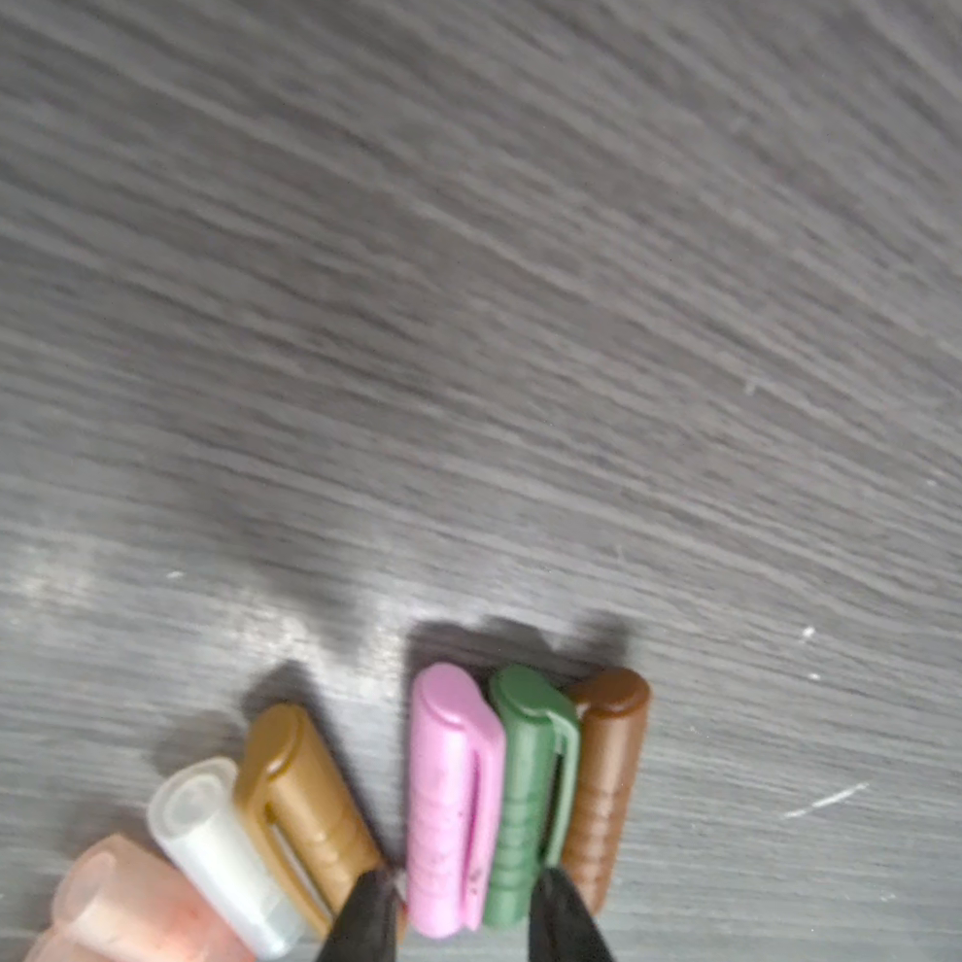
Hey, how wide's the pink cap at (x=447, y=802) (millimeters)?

17

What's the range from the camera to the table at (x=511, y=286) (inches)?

3.5

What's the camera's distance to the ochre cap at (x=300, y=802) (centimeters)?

10.8

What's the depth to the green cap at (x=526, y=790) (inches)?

4.7

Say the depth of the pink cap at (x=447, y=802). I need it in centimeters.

11.5

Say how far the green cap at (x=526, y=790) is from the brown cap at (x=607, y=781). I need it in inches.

0.6

